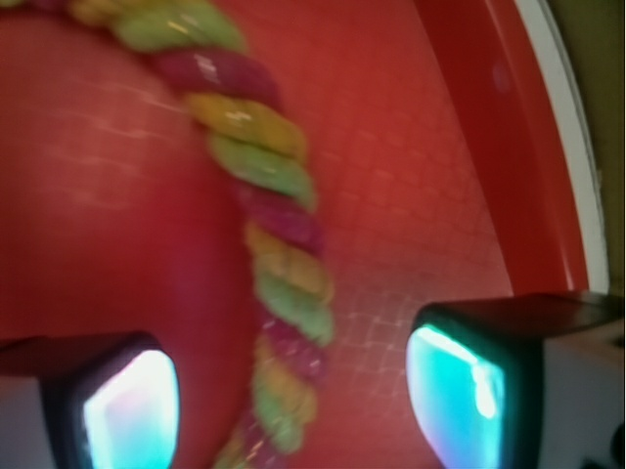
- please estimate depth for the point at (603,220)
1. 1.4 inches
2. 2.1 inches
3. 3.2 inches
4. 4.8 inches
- 4. 4.8 inches
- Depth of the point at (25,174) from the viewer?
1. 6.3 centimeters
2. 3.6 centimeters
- 1. 6.3 centimeters
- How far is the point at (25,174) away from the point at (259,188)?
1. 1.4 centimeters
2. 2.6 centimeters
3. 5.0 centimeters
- 3. 5.0 centimeters
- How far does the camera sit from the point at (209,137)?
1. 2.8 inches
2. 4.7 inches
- 1. 2.8 inches
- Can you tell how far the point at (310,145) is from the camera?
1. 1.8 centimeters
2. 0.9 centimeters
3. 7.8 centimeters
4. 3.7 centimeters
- 3. 7.8 centimeters
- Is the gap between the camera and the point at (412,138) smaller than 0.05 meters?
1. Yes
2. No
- 2. No
